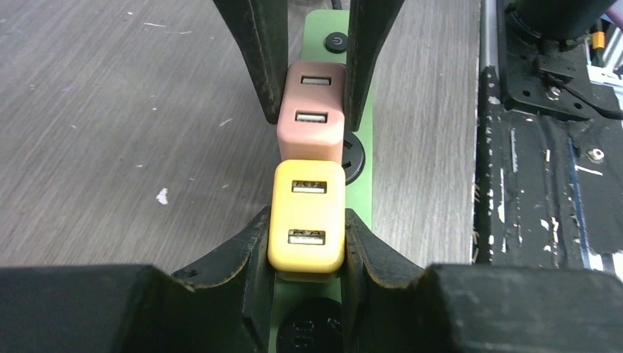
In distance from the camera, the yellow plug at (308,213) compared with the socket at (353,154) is closer.
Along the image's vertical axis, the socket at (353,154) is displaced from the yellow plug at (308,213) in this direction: up.
